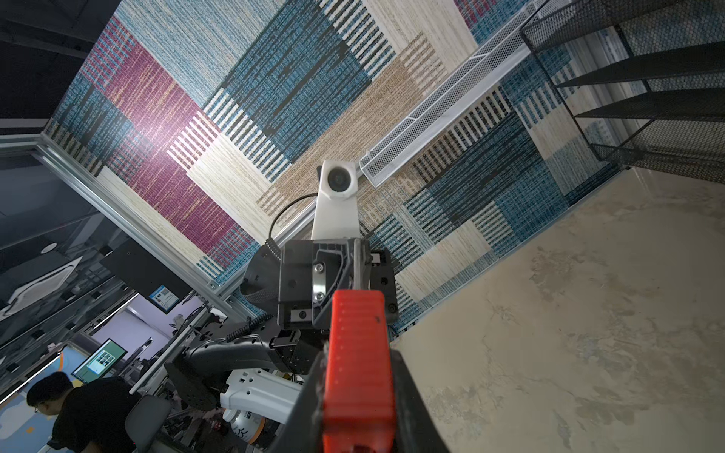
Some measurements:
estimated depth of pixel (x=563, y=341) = 0.415 m
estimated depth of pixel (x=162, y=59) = 0.539 m
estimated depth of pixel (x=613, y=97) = 0.543 m
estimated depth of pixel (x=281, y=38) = 0.529 m
